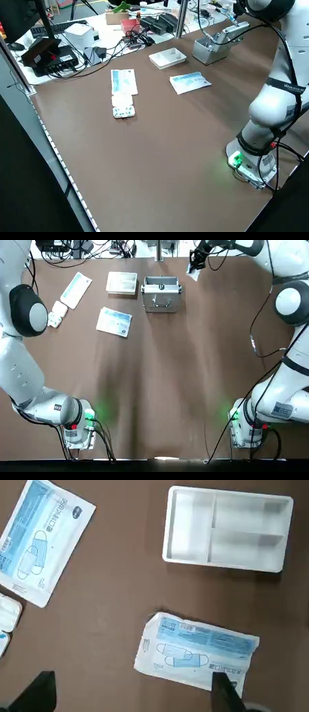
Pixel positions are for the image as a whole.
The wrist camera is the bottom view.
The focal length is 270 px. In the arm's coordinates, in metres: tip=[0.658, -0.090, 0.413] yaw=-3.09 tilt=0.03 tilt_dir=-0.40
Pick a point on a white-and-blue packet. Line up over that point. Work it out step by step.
White-and-blue packet: at (197, 650)
Where the gripper would land: (153, 591)
Error right in the picture: about 0.094 m
Error up in the picture: about -0.123 m
Picture right, in the arm's axes = (cos(yaw), sin(yaw)) = (cos(-3.09), sin(-3.09)) = (-0.999, -0.052)
Picture up, in the arm's axes = (-sin(yaw), cos(yaw)) = (0.052, -0.999)
Move = error right * picture right + error up * picture up = 0.094 * (-0.999, -0.052) + (-0.123) * (0.052, -0.999) = (-0.100, 0.118) m
New position = tip + move = (0.658, -0.090) + (-0.100, 0.118) = (0.558, 0.028) m
Length of the move = sqrt((-0.100)^2 + 0.118^2) = 0.155 m
Lined up to begin with (within 0.02 m)? 0.155 >= 0.02, so no
